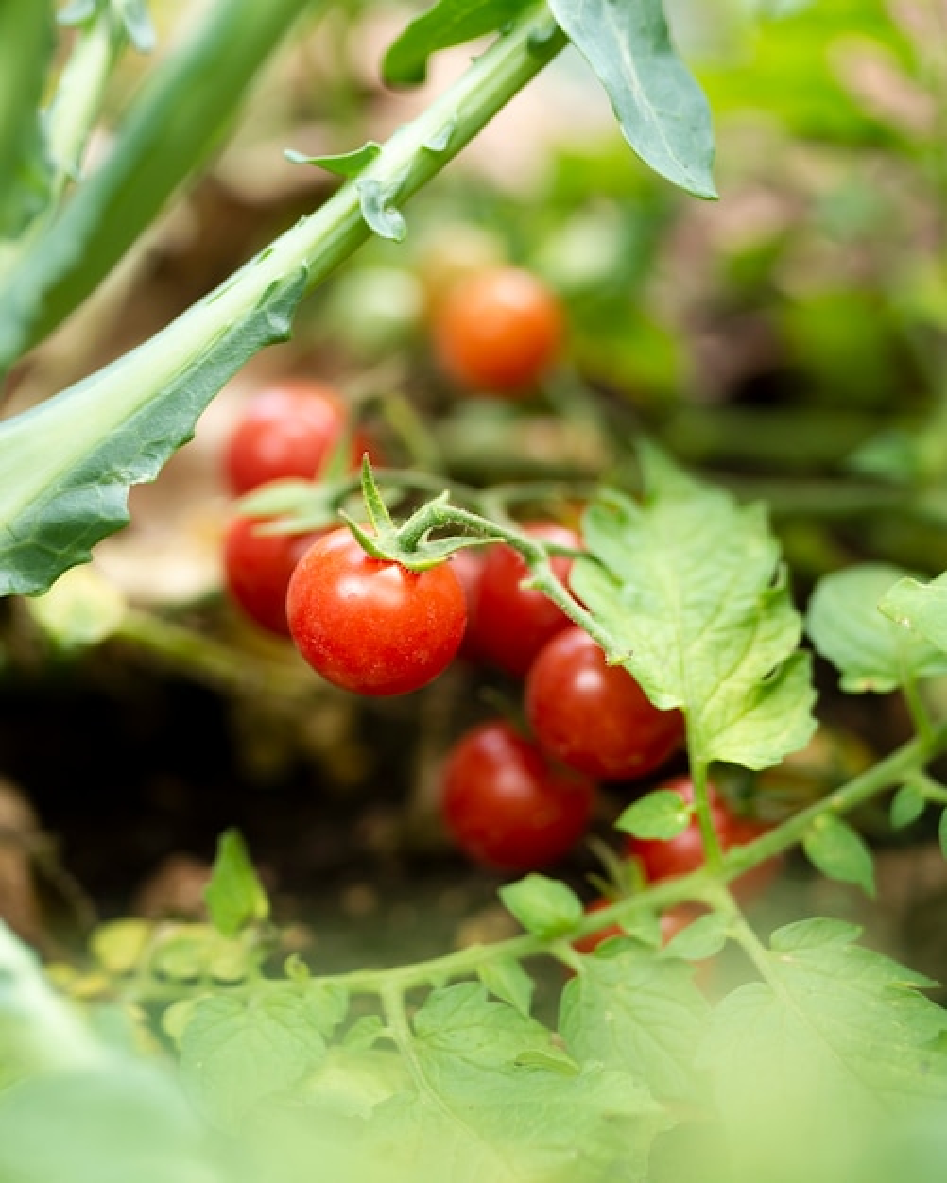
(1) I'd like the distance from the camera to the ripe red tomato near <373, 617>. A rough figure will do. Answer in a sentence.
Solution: From the viewpoint of this photo, the ripe red tomato near <373, 617> is 28 cm away.
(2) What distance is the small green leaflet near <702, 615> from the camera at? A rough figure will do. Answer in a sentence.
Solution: By my estimate, the small green leaflet near <702, 615> is 30 cm from the camera.
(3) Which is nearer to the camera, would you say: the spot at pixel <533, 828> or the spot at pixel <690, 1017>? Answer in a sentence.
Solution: Of the spot at pixel <533, 828> and the spot at pixel <690, 1017>, the lower depth value goes to the spot at pixel <690, 1017>.
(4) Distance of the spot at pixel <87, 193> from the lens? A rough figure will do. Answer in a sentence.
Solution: The spot at pixel <87, 193> has a depth from the camera of 32 cm.
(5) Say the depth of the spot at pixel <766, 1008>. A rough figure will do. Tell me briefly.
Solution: The spot at pixel <766, 1008> sits 27 cm from the camera.
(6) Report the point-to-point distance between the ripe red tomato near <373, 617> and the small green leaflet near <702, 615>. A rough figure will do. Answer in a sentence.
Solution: Going straight from the ripe red tomato near <373, 617> to the small green leaflet near <702, 615> covers 5 cm.
